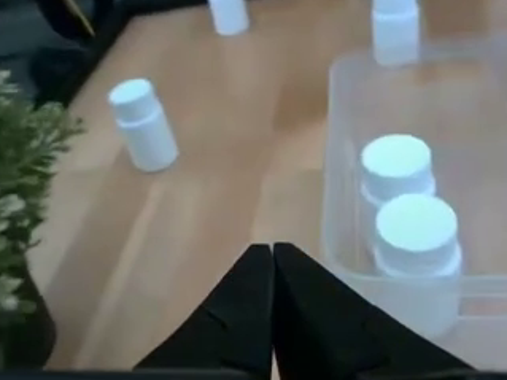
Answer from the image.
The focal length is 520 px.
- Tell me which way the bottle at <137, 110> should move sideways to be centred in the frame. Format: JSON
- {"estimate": "right"}
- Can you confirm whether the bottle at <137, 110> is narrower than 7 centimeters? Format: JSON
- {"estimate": true}
